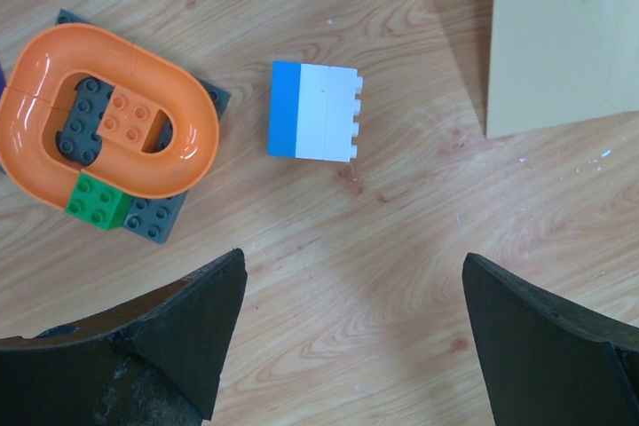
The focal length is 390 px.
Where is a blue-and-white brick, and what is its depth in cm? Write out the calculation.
Location: (315, 108)
Edges: (310, 158), (318, 65)
Size in the image = √((318 - 310)² + (158 - 65)²) = 93 px
Real size ≈ 6.3 cm
Depth = focal length × real size / size in the image = 390 × 6.3 / 93 = 26.4 cm
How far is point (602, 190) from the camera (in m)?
0.313
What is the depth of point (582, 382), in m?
0.072
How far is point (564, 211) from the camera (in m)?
0.314
